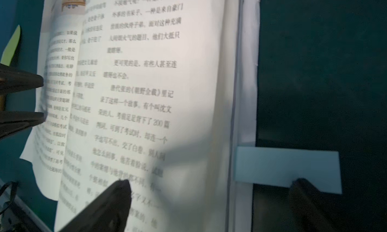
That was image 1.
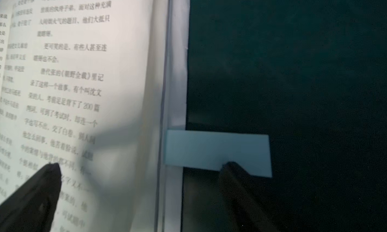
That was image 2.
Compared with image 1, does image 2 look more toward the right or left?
Right
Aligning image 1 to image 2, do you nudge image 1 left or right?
Left
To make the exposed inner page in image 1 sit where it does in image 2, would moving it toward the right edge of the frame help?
No
